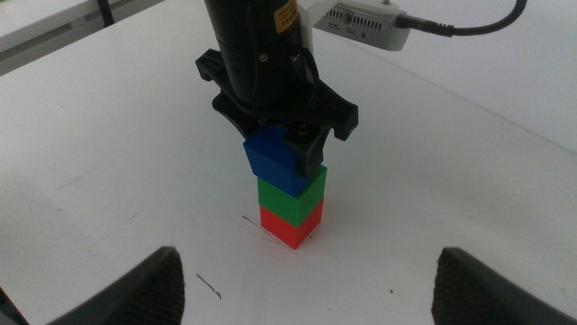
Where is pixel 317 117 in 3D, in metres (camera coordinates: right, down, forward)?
(0.020, -0.031, 0.290)

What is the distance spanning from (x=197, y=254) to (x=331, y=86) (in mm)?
343

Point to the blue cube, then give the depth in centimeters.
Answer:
(274, 156), 33.8 centimeters

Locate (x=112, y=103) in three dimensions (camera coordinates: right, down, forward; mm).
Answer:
(-254, -85, 600)

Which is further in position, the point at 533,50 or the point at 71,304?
the point at 533,50

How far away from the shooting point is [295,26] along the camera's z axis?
247 millimetres

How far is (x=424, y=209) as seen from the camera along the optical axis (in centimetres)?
50.0

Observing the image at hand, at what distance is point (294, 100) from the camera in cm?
28.7

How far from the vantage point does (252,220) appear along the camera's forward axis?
18.81 inches

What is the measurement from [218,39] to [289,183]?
0.142m

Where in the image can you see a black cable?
(473, 31)

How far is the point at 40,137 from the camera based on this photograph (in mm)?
548

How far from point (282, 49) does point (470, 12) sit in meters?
0.428

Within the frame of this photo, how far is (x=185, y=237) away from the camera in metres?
0.459

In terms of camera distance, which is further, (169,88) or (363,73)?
(363,73)

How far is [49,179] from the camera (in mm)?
503

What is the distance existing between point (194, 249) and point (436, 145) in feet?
1.145

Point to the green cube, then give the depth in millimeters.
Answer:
(291, 208), 393 millimeters

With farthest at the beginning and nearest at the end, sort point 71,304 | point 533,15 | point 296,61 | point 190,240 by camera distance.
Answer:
point 533,15 > point 190,240 > point 71,304 > point 296,61

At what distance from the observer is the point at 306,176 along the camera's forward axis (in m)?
0.348
